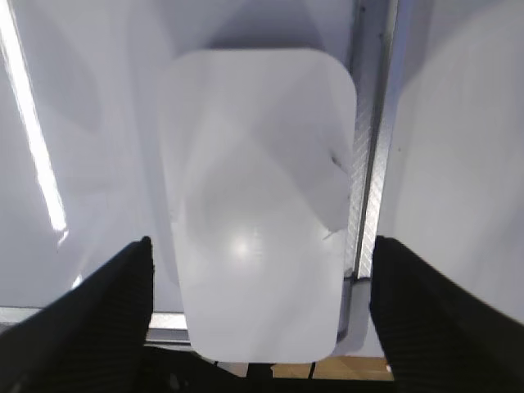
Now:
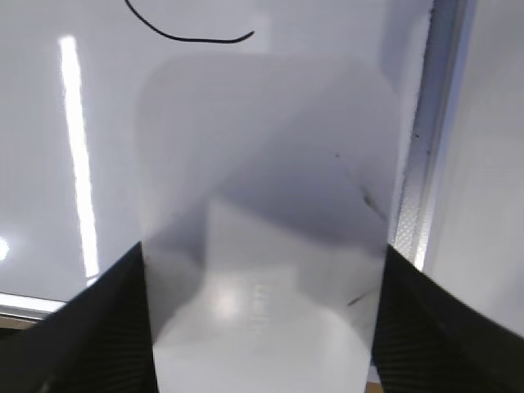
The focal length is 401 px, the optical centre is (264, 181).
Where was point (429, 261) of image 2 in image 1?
[392, 201]
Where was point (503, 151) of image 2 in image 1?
[491, 30]
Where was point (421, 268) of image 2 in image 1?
[381, 211]
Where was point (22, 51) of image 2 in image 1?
out of view
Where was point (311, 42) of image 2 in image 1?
out of view
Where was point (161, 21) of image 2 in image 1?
out of view
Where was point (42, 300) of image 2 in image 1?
out of view
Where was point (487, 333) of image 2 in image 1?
on the gripper
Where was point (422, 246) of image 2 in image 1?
[380, 181]
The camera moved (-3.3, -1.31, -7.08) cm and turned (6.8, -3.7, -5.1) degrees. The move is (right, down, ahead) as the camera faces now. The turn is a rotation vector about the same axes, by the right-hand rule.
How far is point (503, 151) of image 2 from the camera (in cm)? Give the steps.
Same point in image 1: (491, 30)
Lens distortion: small
Corrected for the turn = (491, 30) rotated by (-6.8, 3.7, 5.1) degrees = (529, 99)
Disparity in y = 99 − 151 = -52 px
Pixels from centre = 99 − 181 = -82 px
Depth = (focal length × move down − pixels from centre × move ahead) / disparity = (401 × (-1.31) − (-82) × (-7.08)) / (-52) = (-525.31 − 580.56) / (-52) = -1105.87 / (-52) = 21.3 cm
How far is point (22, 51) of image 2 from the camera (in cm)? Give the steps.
Same point in image 1: out of view, so can't triangulate
Estimated depth ≈ 21.9 cm
